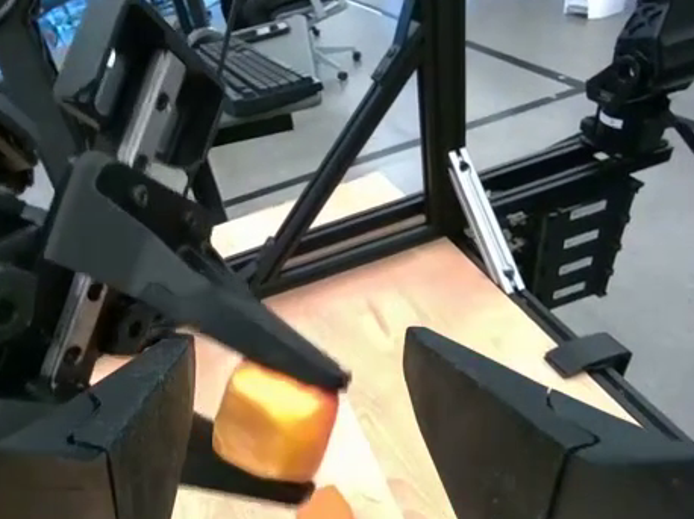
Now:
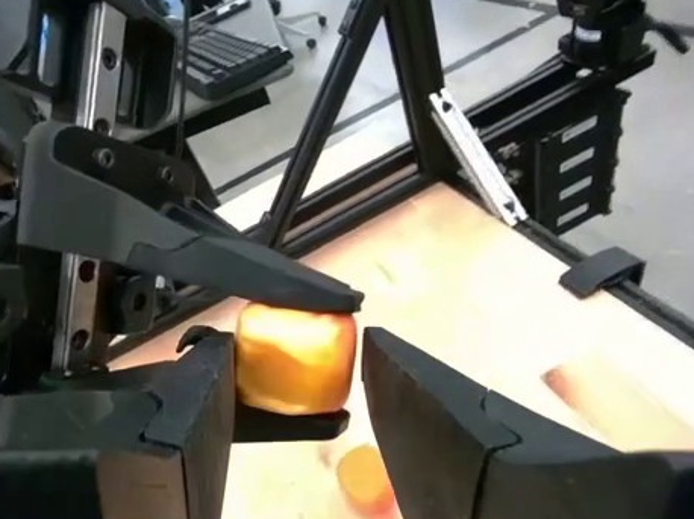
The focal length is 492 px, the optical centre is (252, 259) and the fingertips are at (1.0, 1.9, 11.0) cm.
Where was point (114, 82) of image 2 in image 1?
[161, 123]
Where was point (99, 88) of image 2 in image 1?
[147, 127]
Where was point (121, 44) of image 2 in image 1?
[177, 91]
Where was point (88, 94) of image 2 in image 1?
[135, 131]
